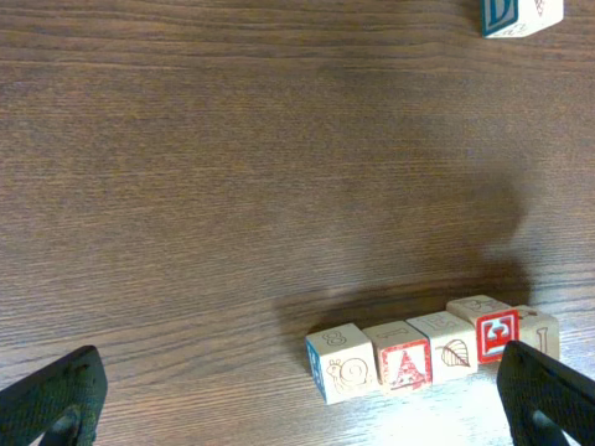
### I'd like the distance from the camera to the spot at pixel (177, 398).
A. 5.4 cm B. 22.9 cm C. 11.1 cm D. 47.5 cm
B. 22.9 cm

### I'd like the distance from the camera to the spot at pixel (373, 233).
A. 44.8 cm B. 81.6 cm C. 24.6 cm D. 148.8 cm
C. 24.6 cm

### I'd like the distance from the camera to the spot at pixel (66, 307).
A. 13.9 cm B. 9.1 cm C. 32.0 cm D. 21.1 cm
D. 21.1 cm

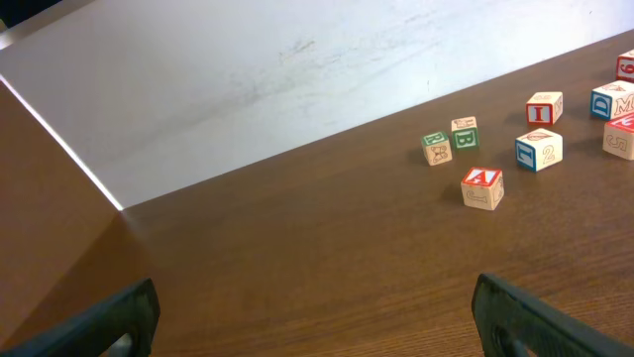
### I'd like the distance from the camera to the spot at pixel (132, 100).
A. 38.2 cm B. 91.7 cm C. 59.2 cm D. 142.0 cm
C. 59.2 cm

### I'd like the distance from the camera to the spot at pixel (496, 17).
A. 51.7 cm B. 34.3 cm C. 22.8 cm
A. 51.7 cm

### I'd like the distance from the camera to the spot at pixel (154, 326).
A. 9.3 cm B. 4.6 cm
A. 9.3 cm

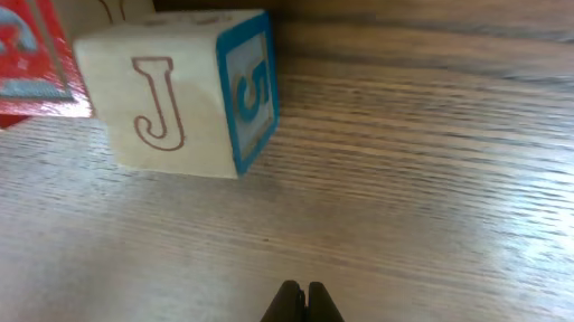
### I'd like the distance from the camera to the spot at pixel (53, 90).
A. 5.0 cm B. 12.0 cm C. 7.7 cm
C. 7.7 cm

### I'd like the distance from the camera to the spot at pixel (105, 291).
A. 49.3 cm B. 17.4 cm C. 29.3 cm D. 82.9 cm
B. 17.4 cm

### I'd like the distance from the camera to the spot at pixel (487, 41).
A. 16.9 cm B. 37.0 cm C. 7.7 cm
C. 7.7 cm

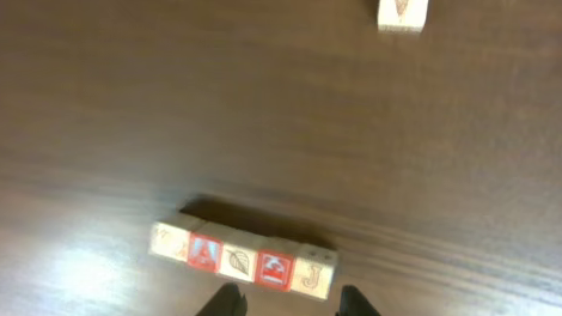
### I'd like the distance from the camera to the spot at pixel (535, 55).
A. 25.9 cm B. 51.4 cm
A. 25.9 cm

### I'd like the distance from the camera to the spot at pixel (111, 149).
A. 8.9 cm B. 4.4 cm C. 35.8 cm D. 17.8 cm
C. 35.8 cm

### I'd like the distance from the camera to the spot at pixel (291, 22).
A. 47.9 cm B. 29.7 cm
B. 29.7 cm

